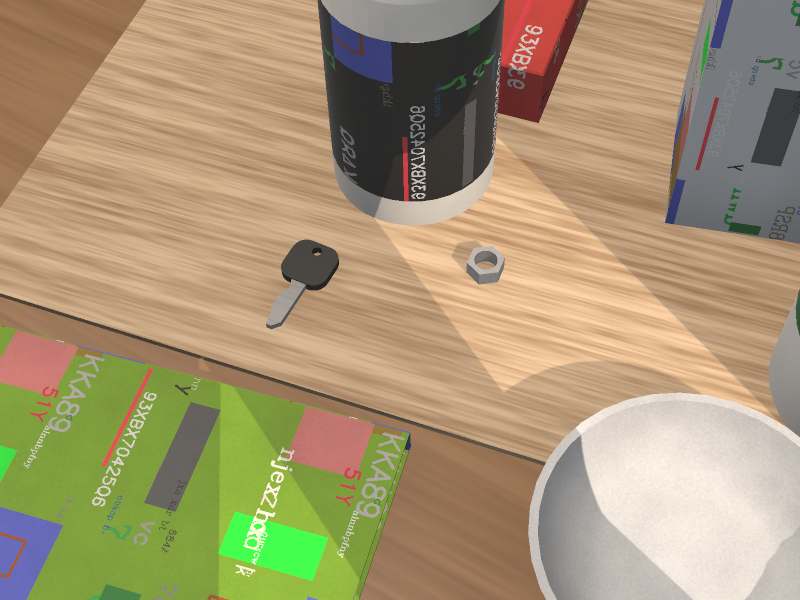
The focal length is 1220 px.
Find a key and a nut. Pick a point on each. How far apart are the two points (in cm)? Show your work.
Key: at (302, 276), depth ≈ 46.7 cm
Nut: at (488, 257), depth ≈ 47.2 cm
Offset across the image ≈ 7.2 cm
Depth offset = 47.2 − 46.7 = 0.5 cm
Straight-line distance = √(offset across the image² + depth offset²) = √(7.2² + 0.5²) = 7.2 cm
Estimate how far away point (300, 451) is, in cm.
41.8
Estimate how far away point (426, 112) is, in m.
0.432
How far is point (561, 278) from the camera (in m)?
0.469
